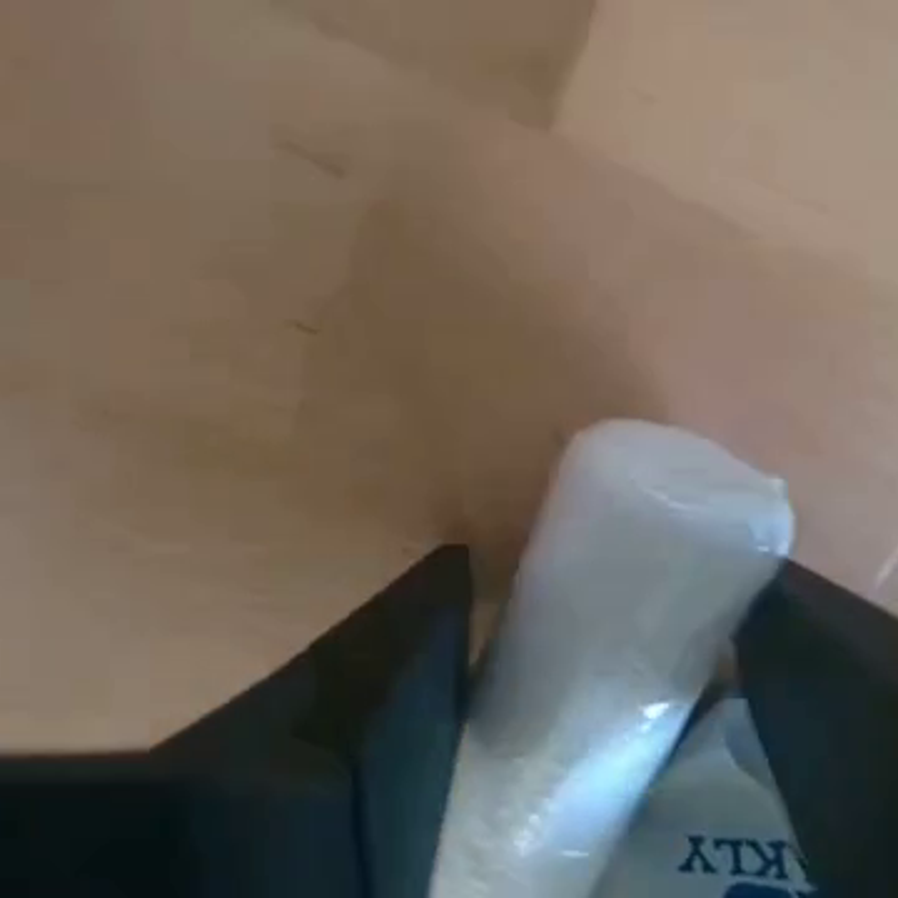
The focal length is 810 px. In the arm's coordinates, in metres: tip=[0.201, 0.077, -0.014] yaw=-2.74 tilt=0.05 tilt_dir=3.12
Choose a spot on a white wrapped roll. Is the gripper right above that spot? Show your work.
White wrapped roll: at (622, 622)
Where the gripper would land: (585, 586)
Gap right in the image ≈ 0.000 m
Gap up in the image ≈ 0.009 m (measured in the arm's xy plane; from this camera angle, the point appears below the landing spot)
Image right, in the arm's axes = (cos(yaw), sin(yaw)) = (cos(-2.74), sin(-2.74)) = (-0.920, -0.391)
Image up, in the arm's axes = (-sin(yaw), cos(yaw)) = (0.391, -0.920)
Move = gap right · image right + gap up · image up = 0.000 · (-0.920, -0.391) + 0.009 · (0.391, -0.920) = (0.004, -0.008) m
Goal = tip + move = (0.201, 0.077) + (0.004, -0.008) = (0.205, 0.069) m
Distance to move = √(0.004² + (-0.008)²) = 0.009 m
Lined up (within 0.02 m)? 0.009 < 0.02, so yes
